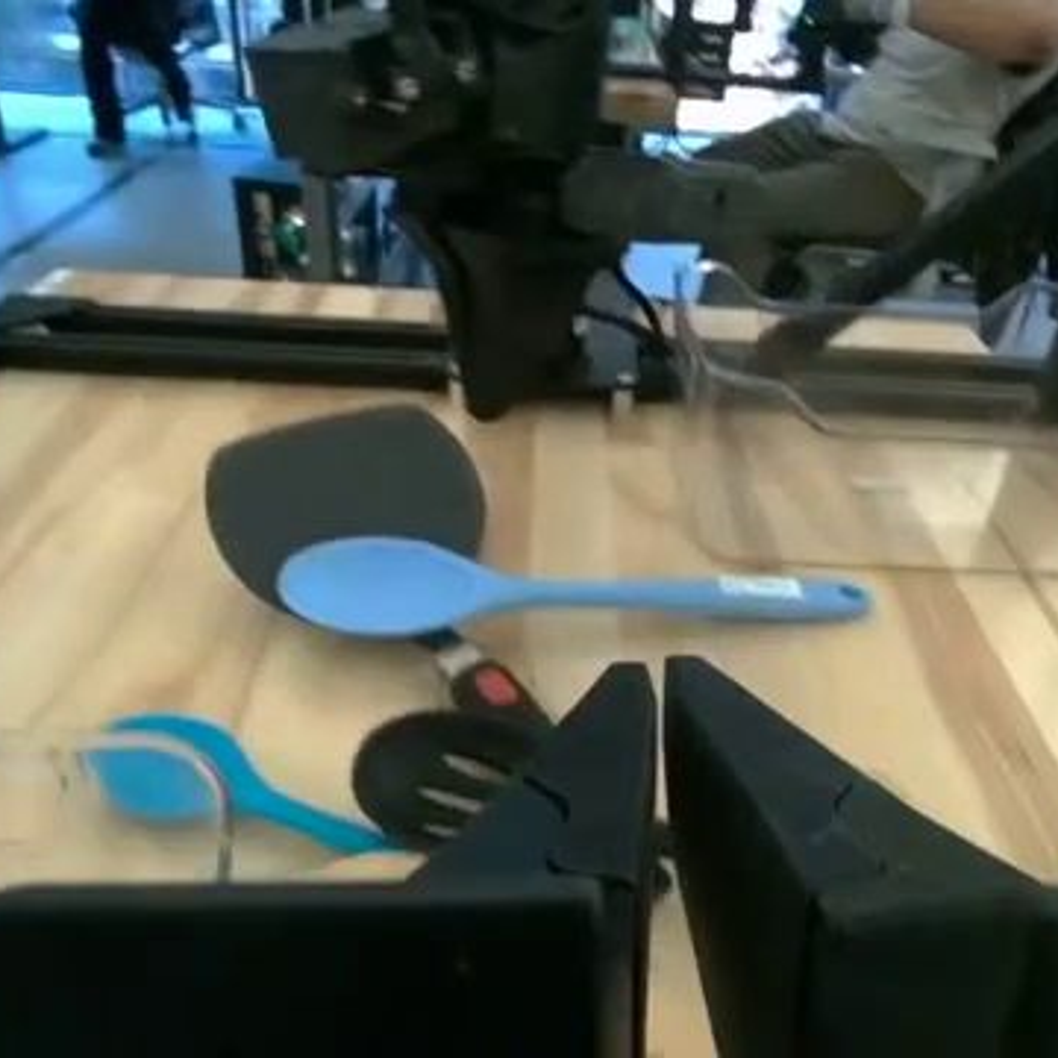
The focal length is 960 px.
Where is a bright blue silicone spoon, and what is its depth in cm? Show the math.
Location: (377, 586)
Endpoints: (280, 587), (862, 587)
Span in the image = 862 - 280 = 582 px
Actual span ≈ 27.5 cm
Depth = focal length × actual span / span in the image = 960 × 27.5 / 582 = 45.4 cm
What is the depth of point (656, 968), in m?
0.302
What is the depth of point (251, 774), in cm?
34.3
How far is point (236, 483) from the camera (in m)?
0.428
